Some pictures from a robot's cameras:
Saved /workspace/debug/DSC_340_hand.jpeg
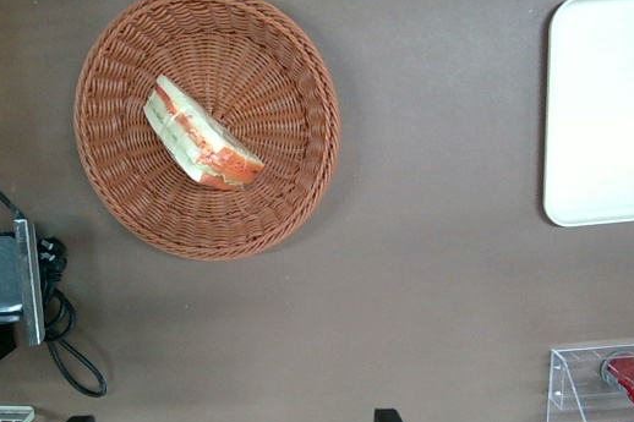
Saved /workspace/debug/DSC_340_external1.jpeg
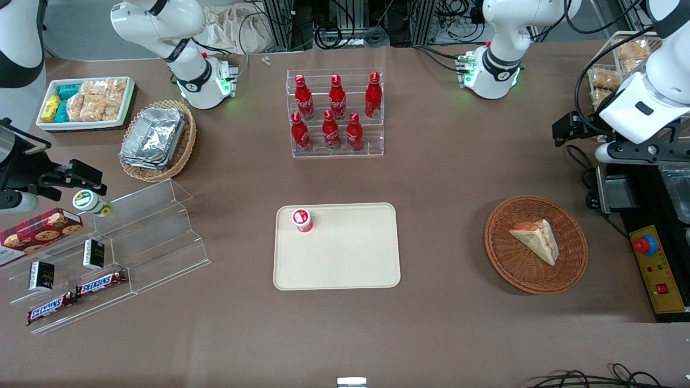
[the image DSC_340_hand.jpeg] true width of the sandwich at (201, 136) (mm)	58
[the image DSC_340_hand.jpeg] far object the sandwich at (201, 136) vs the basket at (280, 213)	basket
